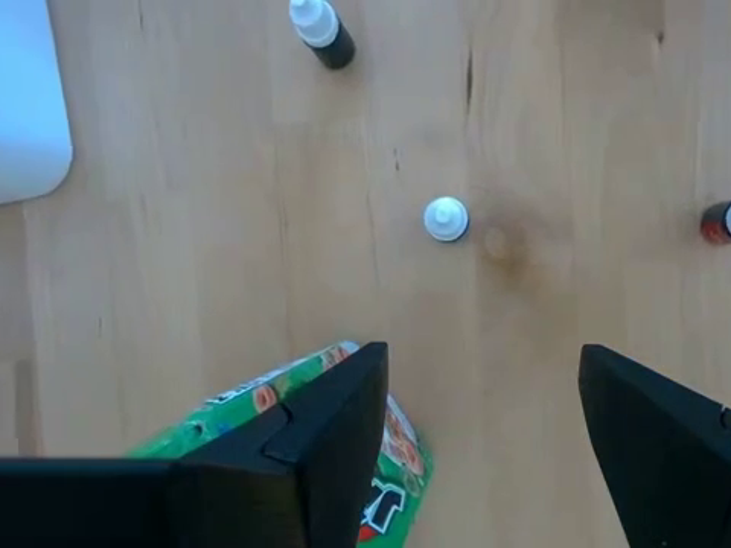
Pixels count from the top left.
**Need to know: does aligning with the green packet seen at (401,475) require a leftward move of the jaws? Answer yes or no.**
Yes

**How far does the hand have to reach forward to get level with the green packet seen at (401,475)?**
Around 6.1 cm forward.

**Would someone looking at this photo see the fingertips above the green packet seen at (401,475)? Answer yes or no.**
Yes.

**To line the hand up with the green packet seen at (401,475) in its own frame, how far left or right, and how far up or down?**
It's 2.5 cm left and 8.6 cm down.

